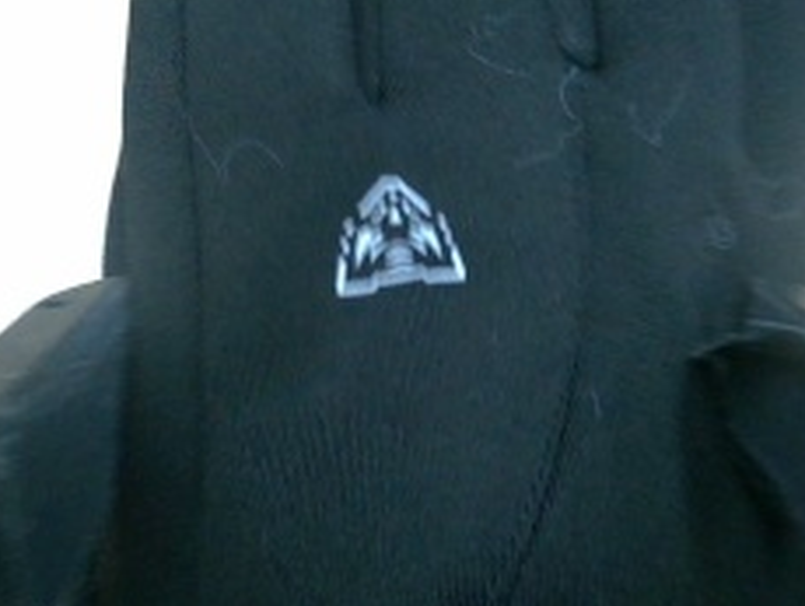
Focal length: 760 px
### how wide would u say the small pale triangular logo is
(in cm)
~1.4 cm.

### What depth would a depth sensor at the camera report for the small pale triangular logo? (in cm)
~10.4 cm.

